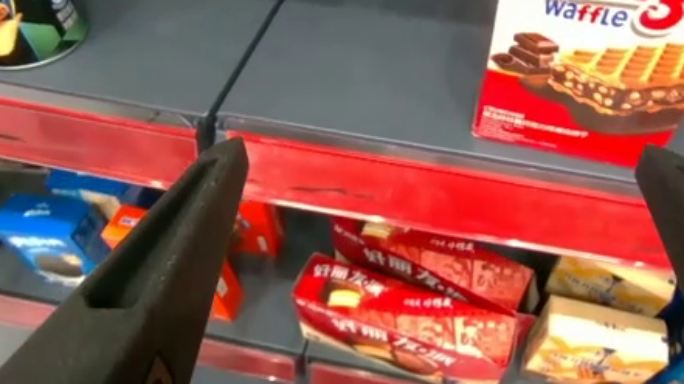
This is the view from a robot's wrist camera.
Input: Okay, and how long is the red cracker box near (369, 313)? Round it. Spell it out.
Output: Ten inches.
